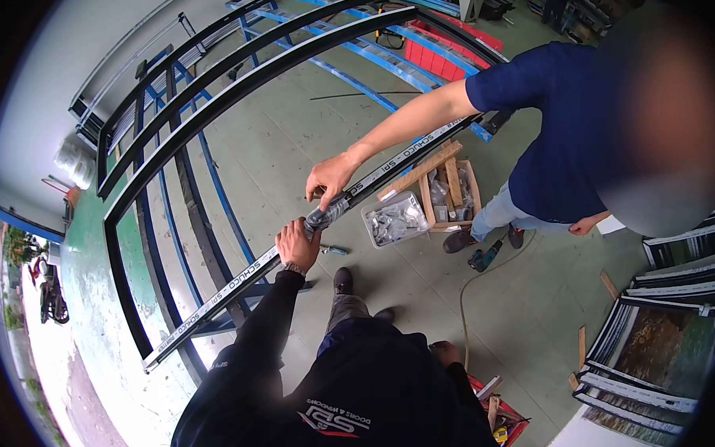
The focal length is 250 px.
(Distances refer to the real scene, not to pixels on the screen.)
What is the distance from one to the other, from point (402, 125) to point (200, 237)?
69.7 centimetres

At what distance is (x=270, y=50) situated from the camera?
79.69 inches

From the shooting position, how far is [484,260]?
3.927 feet

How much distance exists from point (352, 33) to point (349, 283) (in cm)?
130.7

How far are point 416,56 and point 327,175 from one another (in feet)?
6.481

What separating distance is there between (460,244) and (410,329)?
586 mm

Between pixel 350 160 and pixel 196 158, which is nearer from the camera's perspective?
pixel 350 160

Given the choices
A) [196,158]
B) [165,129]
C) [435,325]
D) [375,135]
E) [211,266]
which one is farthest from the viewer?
[196,158]

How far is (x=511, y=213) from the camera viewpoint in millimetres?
790

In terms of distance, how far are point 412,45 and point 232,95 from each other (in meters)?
1.653

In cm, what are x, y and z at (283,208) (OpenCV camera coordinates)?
(-47.9, -10.0, 154.2)

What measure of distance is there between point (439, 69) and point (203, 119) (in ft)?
6.221

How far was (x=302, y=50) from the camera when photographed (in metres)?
0.836

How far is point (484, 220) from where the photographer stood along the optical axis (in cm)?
107.7

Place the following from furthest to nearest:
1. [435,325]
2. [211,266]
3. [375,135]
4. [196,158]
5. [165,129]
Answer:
[196,158] → [435,325] → [165,129] → [211,266] → [375,135]

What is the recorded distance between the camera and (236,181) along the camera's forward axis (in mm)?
1654

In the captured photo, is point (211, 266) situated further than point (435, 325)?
No

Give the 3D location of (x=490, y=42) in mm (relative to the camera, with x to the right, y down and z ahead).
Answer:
(1091, -1520, 1391)

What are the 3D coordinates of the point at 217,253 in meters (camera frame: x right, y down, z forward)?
(-0.448, 0.093, 0.689)

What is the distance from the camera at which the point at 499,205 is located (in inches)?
32.74

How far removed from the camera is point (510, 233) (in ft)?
4.541

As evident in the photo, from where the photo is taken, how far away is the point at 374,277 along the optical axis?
4.690ft

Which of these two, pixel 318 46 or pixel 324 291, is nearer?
pixel 318 46
